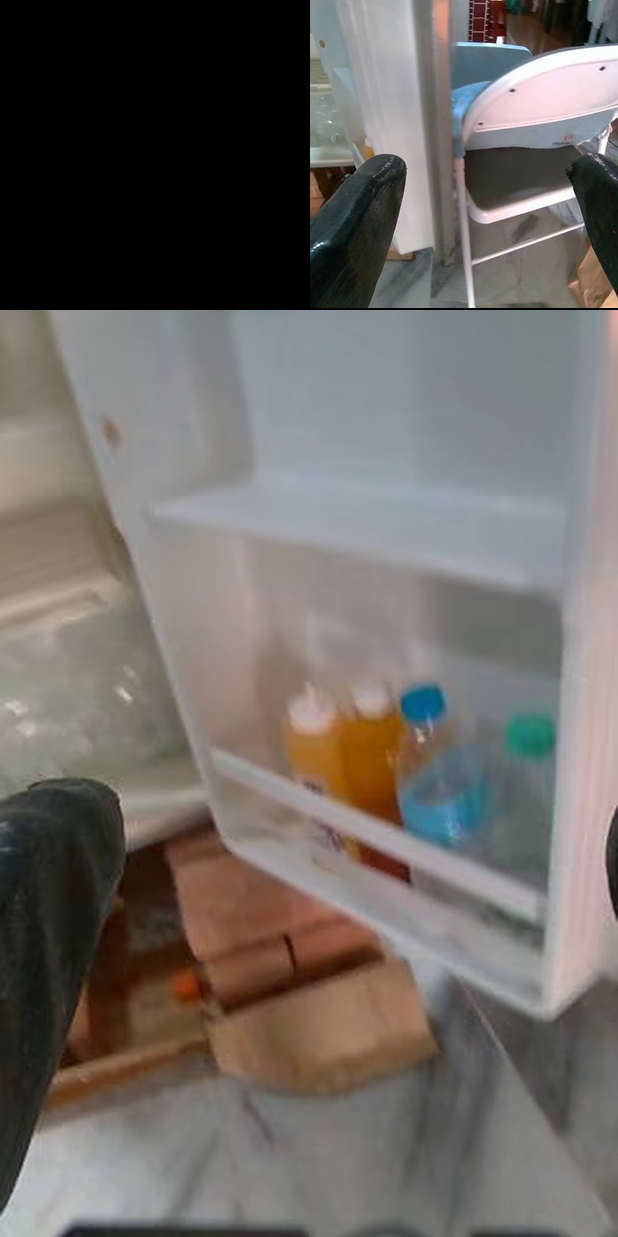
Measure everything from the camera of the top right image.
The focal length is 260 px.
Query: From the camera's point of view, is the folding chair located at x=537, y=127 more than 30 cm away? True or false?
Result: true
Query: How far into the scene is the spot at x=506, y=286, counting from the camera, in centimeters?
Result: Estimated at 85.0 cm.
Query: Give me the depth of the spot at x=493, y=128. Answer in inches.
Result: I'd say 17.7 in.
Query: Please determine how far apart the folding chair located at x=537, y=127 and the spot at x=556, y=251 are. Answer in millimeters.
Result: Best guess: 644 mm.
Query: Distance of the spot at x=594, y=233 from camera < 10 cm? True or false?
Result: true
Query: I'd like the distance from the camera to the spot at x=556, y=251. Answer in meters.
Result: Roughly 0.942 m.
